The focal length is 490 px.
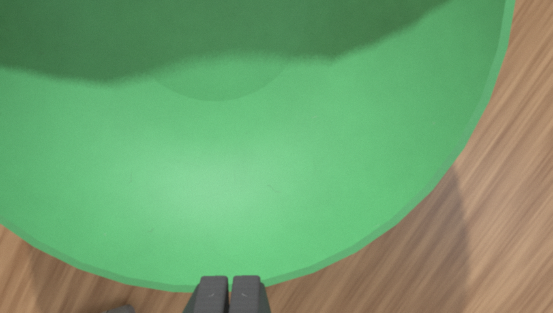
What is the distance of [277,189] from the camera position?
206mm

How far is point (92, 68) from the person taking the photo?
206 mm

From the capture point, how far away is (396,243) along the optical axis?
24.2 cm

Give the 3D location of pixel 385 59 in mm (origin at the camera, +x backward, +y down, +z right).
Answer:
(-195, -39, 43)

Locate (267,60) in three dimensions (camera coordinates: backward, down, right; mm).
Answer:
(-210, -41, -4)

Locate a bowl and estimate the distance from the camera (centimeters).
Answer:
(233, 127), 21.6 centimeters

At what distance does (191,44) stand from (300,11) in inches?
1.88

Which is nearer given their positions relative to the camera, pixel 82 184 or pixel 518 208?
pixel 82 184

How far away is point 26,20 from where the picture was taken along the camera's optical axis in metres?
0.190

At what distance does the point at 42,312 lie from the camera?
25.0cm

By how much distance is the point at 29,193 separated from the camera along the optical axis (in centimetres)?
18.0

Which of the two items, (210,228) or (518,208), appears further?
(518,208)

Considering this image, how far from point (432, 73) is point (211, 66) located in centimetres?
9.0

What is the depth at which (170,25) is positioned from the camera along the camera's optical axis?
8.06 inches

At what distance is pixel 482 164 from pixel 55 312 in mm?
222

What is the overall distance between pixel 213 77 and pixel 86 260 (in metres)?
0.089

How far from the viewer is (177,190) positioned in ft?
0.681
